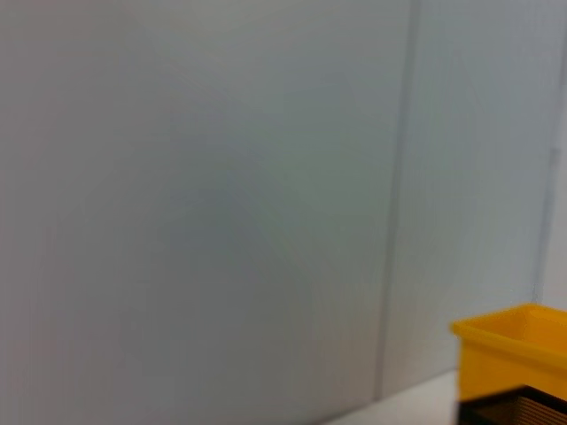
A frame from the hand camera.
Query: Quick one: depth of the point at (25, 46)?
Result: I'd estimate 33.0 cm.
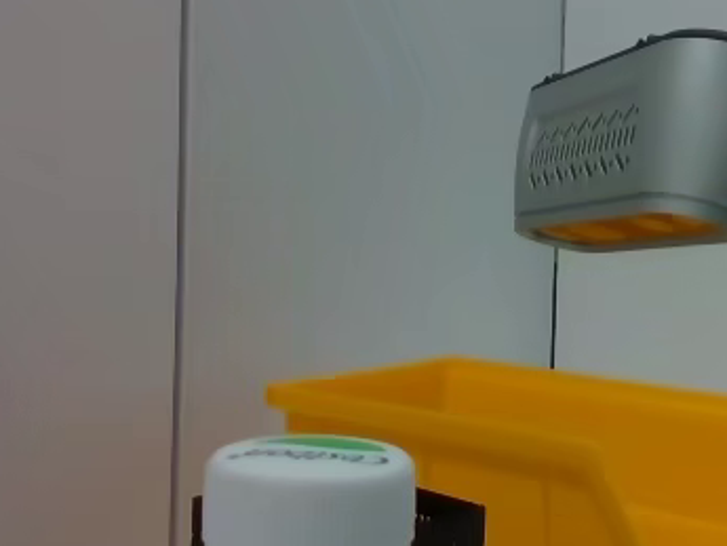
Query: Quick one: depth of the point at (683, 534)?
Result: I'd estimate 60.8 cm.
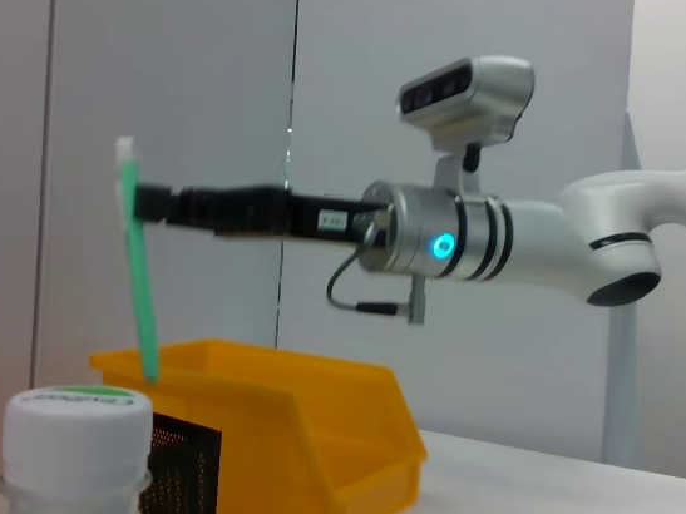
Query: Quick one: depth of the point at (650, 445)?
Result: I'd estimate 174.3 cm.
